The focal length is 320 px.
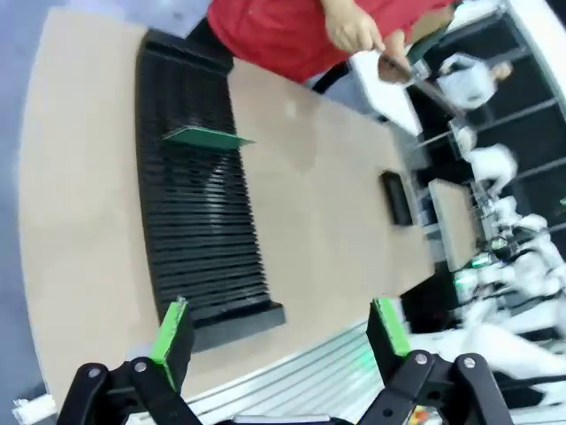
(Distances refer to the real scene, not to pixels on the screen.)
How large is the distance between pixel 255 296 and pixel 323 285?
202mm

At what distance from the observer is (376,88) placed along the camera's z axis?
1.328 meters

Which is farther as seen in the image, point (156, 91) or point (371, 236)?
point (371, 236)

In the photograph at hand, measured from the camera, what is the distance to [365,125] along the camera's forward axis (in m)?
1.015

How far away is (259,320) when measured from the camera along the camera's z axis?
0.426 m

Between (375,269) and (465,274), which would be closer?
(375,269)

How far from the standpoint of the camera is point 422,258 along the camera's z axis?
3.428 feet

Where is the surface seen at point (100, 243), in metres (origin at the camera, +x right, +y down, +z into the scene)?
(-0.213, 0.031, 0.332)

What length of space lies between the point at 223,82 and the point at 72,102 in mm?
278

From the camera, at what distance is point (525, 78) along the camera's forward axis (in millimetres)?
3377

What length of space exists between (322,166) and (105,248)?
52.8 cm

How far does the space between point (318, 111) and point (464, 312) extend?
1.695 meters

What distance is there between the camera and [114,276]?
0.332 metres

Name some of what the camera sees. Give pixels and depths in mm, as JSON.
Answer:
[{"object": "black slotted rack", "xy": [199, 222], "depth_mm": 428}]

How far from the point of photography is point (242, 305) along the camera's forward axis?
435mm

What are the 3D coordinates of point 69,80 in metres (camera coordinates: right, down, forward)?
(-0.293, -0.188, 0.343)

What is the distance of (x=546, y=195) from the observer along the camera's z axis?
3.490 meters
